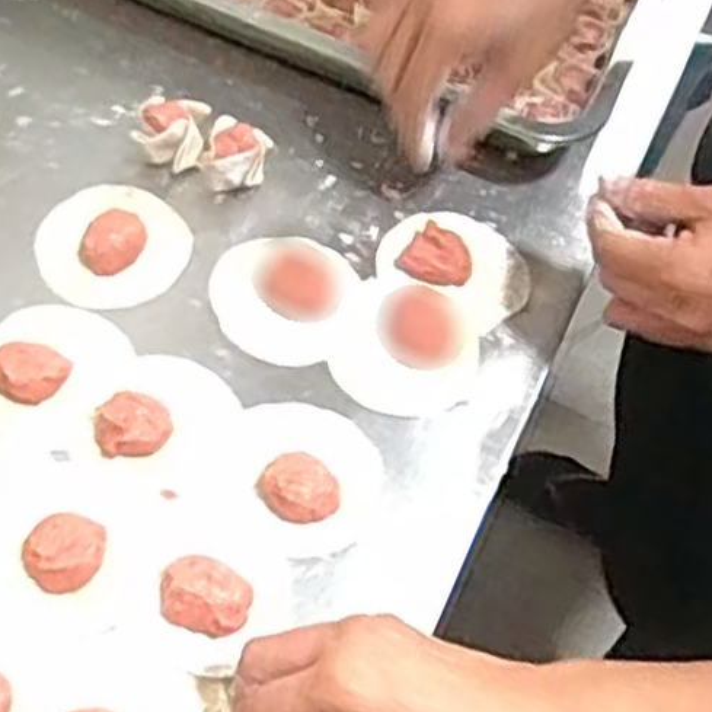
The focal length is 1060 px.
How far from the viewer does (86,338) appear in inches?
21.42

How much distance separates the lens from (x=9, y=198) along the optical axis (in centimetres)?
58.7

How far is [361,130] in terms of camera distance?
25.50 inches

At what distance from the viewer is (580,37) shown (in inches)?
26.38

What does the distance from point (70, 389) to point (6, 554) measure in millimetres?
91

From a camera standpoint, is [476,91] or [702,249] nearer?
[702,249]

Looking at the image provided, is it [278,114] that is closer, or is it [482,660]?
[482,660]

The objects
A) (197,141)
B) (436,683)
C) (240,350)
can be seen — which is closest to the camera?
(436,683)

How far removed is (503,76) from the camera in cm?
55.0

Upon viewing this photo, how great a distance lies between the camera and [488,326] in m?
0.59

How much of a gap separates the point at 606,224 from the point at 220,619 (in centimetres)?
26.3

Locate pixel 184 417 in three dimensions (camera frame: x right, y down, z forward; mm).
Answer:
(-87, 31, 529)

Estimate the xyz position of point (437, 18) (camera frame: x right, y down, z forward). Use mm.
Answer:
(41, -172, 540)

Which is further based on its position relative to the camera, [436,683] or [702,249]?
[702,249]

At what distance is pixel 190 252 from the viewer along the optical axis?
584 millimetres

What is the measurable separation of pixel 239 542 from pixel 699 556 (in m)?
0.46

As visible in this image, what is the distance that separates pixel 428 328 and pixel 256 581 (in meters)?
0.17

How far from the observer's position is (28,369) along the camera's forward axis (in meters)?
0.51

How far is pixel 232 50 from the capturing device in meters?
0.67

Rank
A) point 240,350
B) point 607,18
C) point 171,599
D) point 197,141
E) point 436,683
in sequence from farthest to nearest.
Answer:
point 607,18
point 197,141
point 240,350
point 171,599
point 436,683

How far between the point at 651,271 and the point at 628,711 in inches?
8.01

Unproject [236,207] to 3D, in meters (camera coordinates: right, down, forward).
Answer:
(-0.070, -0.086, 0.609)

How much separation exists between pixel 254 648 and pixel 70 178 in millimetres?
309
